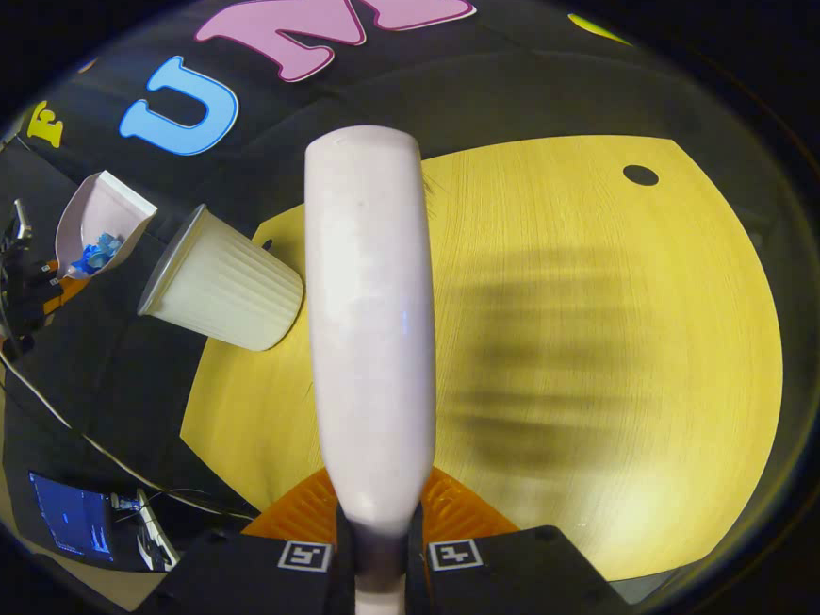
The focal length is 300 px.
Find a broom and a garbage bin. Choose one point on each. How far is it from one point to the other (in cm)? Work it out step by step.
Broom: at (369, 324), depth ≈ 8.9 cm
Garbage bin: at (223, 282), depth ≈ 41.0 cm
Difference across the image ≈ 24.2 cm
Depth difference = 41.0 − 8.9 = 32.1 cm
Total distance = √(difference across the image² + depth difference²) = √(24.2² + 32.1²) = 40.2 cm
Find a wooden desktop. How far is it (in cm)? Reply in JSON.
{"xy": [615, 372], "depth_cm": 20.9}
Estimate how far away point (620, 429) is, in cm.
18.6
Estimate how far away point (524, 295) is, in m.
0.29
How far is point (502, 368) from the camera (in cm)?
28.3
